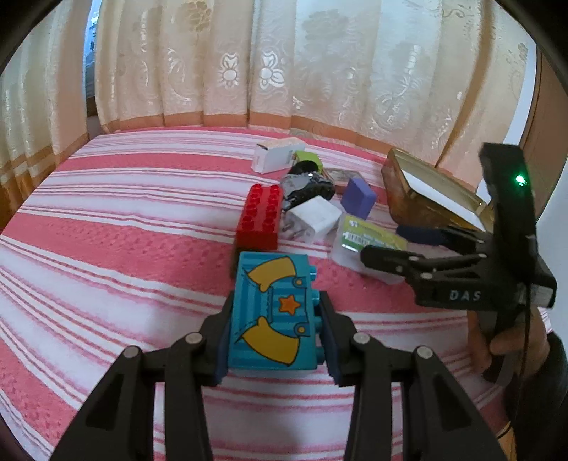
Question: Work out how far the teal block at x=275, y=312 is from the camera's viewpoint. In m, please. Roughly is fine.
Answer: about 0.10 m

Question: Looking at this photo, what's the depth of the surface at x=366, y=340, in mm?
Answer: about 73 mm

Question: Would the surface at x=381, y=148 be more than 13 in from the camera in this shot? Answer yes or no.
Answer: yes

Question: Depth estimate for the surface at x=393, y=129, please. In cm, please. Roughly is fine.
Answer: about 41 cm

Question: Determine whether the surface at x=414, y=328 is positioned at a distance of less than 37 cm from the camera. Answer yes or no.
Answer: yes

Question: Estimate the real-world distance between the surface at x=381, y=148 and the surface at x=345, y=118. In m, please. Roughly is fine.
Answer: about 0.13 m

